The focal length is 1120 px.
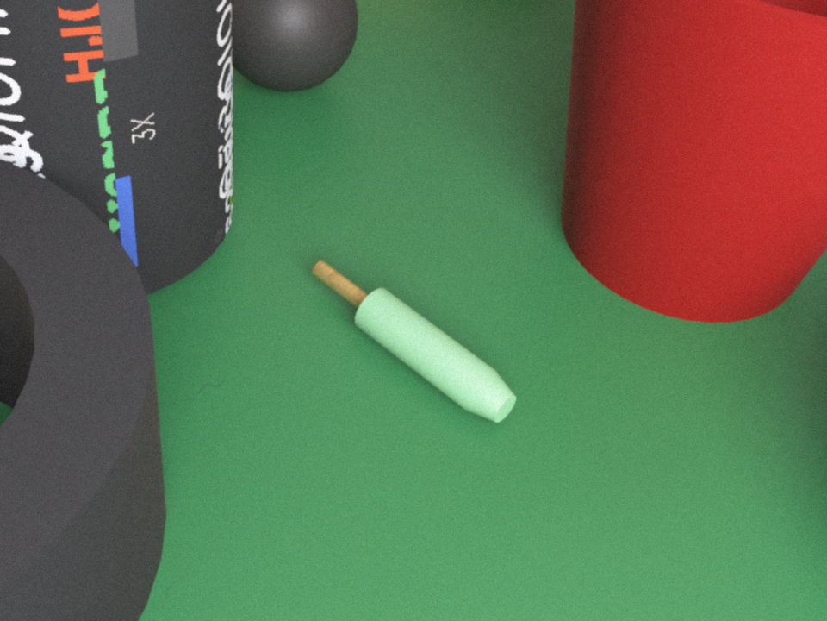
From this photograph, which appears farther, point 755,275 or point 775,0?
point 775,0

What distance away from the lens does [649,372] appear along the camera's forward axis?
25.7 cm

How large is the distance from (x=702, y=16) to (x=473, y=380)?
8.6cm

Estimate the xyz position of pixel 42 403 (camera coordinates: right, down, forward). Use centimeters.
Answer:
(-5.7, 1.4, 17.1)

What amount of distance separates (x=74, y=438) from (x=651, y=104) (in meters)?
0.132

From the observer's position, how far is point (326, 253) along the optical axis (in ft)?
0.898

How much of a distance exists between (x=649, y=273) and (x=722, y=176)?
3.7 cm

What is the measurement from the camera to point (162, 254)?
0.244 metres

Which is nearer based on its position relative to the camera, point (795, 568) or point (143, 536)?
point (143, 536)

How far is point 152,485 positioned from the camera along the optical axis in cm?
19.1

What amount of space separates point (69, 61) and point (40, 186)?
2.4cm

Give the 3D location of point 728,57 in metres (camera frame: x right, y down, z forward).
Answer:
(0.059, -0.048, 0.210)

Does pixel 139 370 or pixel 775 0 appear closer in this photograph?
pixel 139 370

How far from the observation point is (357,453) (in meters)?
0.232

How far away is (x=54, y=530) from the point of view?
156mm

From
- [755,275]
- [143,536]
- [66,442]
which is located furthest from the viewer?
[755,275]

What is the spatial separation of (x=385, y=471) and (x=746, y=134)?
3.91 inches

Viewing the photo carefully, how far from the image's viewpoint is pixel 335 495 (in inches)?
8.80

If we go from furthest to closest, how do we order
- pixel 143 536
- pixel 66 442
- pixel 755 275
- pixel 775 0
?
pixel 775 0
pixel 755 275
pixel 143 536
pixel 66 442

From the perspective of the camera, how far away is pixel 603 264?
0.892 ft

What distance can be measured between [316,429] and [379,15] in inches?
6.64

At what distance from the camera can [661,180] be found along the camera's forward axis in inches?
9.48

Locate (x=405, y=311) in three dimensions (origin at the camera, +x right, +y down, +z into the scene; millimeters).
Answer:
(-2, 0, 247)
